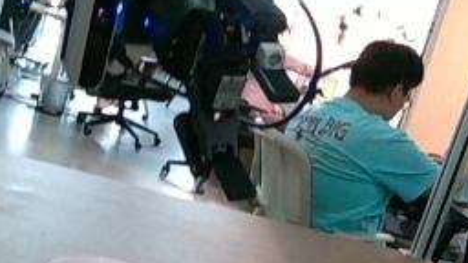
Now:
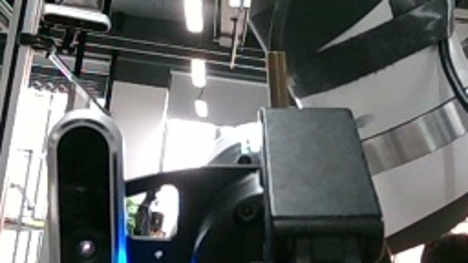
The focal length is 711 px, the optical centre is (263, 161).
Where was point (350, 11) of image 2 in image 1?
moved
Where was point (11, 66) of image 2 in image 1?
out of view
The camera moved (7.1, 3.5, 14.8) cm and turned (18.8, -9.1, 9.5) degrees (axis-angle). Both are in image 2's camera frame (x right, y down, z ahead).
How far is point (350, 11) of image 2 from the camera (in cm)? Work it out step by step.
Same point in image 1: it moved, so can't triangulate
Depth by eye ≈ 37.0 cm
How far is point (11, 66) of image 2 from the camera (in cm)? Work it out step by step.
Same point in image 1: out of view, so can't triangulate
Depth by eye ≈ 128.9 cm
